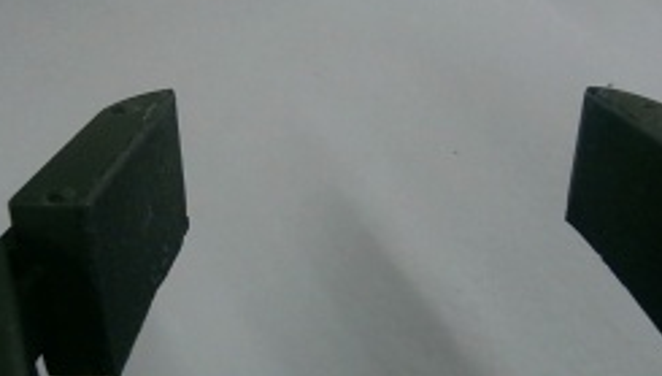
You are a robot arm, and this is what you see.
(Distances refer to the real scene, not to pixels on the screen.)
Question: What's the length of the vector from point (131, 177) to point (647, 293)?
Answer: The real-world distance between point (131, 177) and point (647, 293) is approximately 7.7 centimetres.

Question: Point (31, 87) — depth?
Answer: The camera sees point (31, 87) at a depth of 18.4 centimetres.

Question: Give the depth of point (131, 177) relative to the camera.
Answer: The depth of point (131, 177) is 8.1 centimetres.

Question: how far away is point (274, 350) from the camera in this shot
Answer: The depth at point (274, 350) is 14.5 centimetres.

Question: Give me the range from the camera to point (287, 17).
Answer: Point (287, 17) is at a depth of 20.1 centimetres.

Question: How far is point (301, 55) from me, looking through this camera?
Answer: Measured from the camera, point (301, 55) is 19.3 centimetres away.

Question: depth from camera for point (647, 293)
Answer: The camera sees point (647, 293) at a depth of 8.9 centimetres.

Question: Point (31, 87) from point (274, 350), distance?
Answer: Measured in 3D, the distance from point (31, 87) to point (274, 350) is 11.5 centimetres.

